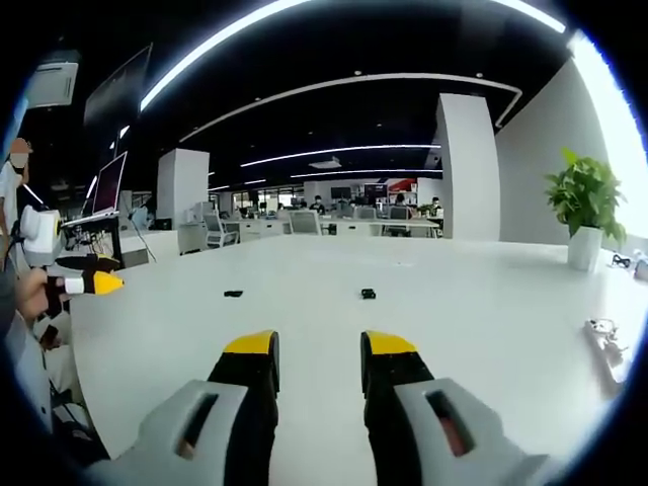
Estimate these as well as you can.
What's the distance to point (353, 151) from the camera position (m)? Number only.
4.64
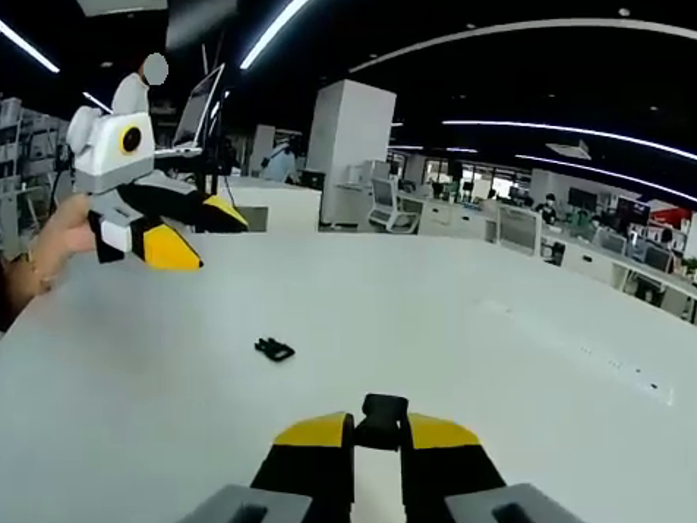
What's the distance to point (297, 438) from the camera position (m)? Number only.
0.09
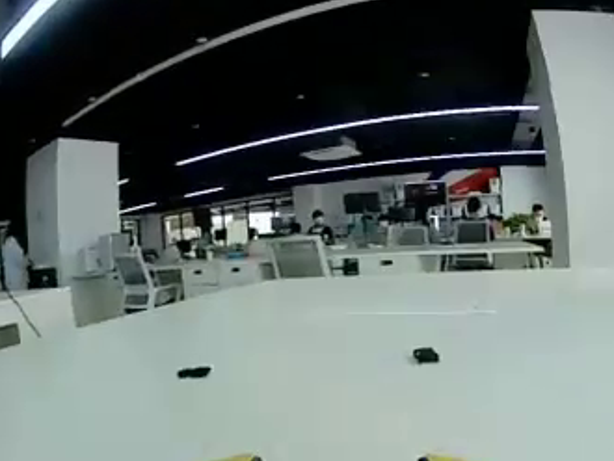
What's the distance to point (570, 64) from the camera position (m)? Number only.
2.51
